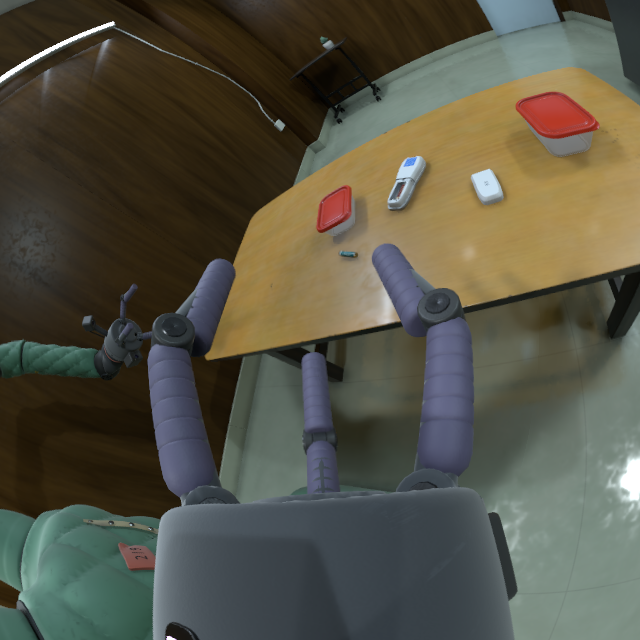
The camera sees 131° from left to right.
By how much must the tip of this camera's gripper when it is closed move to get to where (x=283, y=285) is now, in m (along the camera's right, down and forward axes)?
(-0.077, -0.074, 0.497)

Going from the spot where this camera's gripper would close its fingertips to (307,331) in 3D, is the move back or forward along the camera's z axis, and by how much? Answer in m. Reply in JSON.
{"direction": "forward", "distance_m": 0.373}

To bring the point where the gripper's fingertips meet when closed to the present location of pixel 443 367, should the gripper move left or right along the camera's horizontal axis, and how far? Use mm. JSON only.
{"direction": "right", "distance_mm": 37}

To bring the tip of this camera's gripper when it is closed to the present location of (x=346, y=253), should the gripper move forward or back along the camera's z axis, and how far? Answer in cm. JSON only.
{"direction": "forward", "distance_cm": 37.9}

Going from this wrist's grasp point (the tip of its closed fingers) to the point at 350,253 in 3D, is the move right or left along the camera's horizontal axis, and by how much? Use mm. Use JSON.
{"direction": "right", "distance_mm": 62}

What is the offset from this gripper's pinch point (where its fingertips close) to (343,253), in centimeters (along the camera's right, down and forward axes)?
(5.0, -12.1, 38.5)

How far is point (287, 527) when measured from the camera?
3.0 cm

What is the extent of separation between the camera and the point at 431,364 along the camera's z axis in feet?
0.23

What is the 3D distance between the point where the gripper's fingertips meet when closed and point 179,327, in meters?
0.06

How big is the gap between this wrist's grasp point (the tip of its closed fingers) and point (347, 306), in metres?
0.34

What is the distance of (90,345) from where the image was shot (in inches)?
28.91

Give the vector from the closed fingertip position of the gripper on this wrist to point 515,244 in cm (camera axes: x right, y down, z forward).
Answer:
(26.6, -9.6, 17.0)

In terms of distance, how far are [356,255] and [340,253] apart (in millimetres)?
38

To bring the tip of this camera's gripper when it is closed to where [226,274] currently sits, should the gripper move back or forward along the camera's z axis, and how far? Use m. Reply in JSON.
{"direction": "back", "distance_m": 0.019}

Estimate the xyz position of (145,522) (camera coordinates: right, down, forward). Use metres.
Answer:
(-0.287, 0.333, 0.310)

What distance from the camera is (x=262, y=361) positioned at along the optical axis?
1.29 meters

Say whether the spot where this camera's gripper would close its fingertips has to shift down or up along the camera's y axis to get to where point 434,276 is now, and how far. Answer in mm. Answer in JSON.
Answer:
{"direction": "up", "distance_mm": 58}

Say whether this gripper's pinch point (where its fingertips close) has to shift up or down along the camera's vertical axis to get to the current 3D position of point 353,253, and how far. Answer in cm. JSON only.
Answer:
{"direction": "up", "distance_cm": 11.6}
